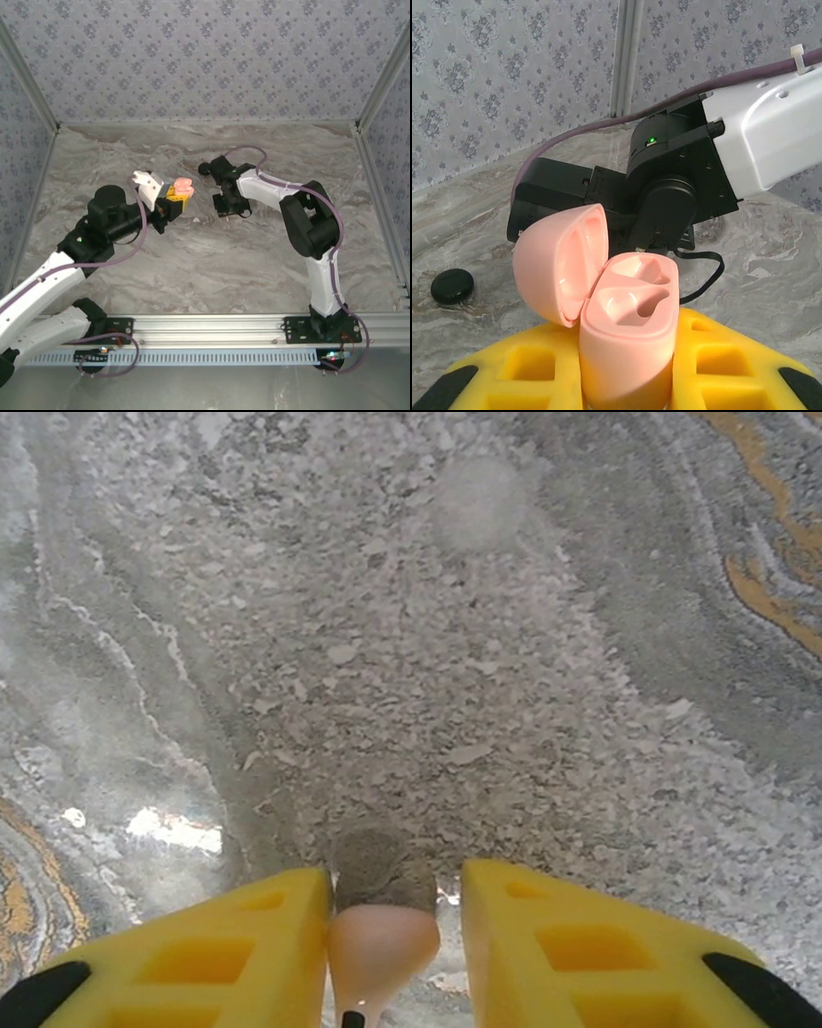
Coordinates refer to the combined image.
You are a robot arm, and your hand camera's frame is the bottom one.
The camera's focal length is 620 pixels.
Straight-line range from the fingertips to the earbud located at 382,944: 0.8 cm.
